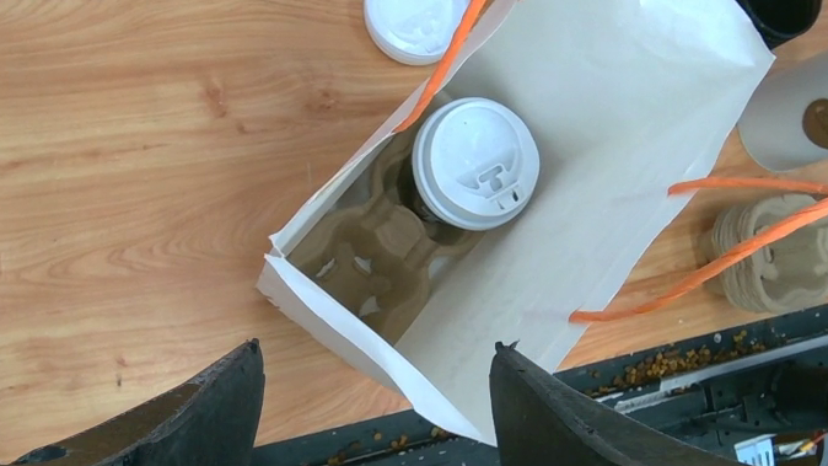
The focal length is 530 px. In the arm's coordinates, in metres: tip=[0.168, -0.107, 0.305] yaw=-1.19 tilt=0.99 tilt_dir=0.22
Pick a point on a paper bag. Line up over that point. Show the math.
Paper bag: pixel (627, 71)
Going straight down, the gripper lands at: (291, 340)
Gap right in the picture ≈ 0.151 m
Gap up in the picture ≈ 0.144 m
Picture right, in the arm's axes = (cos(yaw), sin(yaw)) = (cos(-1.19), sin(-1.19)) = (0.372, -0.928)
Picture up, in the arm's axes = (-sin(yaw), cos(yaw)) = (0.928, 0.372)
Move = gap right × picture right + gap up × picture up = 0.151 × (0.372, -0.928) + 0.144 × (0.928, 0.372) = (0.190, -0.087) m
Goal = tip + move = (0.168, -0.107) + (0.190, -0.087) = (0.358, -0.194) m
Distance to move = √(0.190² + (-0.087)²) = 0.209 m
Lined up already (within 0.02 m)? 0.209 ≥ 0.02, so no
